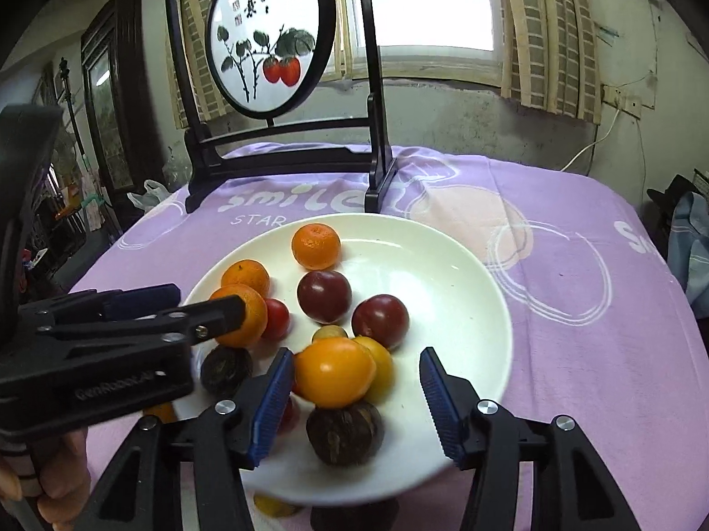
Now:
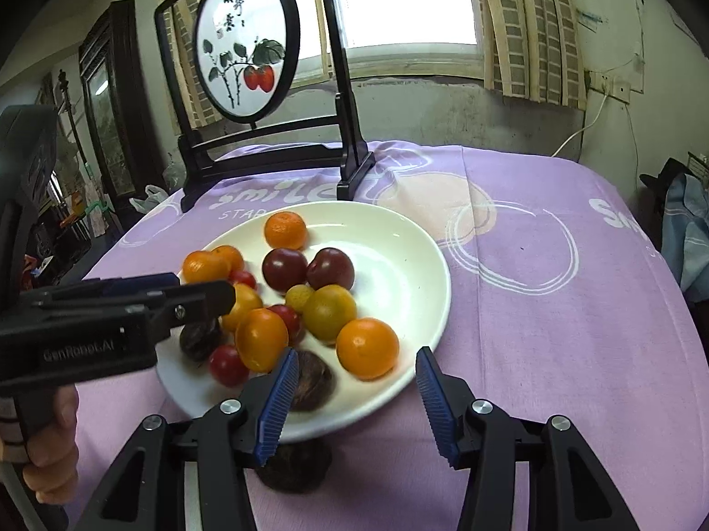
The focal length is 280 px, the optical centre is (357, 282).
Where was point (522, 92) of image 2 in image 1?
[541, 103]
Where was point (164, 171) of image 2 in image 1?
[164, 166]
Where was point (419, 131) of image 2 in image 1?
[430, 135]
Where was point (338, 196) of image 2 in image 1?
[367, 206]
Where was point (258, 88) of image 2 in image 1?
[279, 81]
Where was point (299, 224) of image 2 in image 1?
[334, 239]
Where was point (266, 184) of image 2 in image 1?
[282, 187]
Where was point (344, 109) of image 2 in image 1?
[375, 111]
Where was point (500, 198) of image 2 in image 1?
[534, 219]
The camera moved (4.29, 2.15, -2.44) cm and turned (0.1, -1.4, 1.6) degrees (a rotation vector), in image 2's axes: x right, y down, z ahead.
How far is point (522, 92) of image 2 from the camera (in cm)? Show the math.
Same point in image 1: (541, 103)
Lens distortion: too large to triangulate
Depth by eye ≈ 51.3 cm
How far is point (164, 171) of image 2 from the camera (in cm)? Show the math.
Same point in image 1: (164, 166)
Lens distortion: too large to triangulate
Depth by eye ≈ 120.9 cm
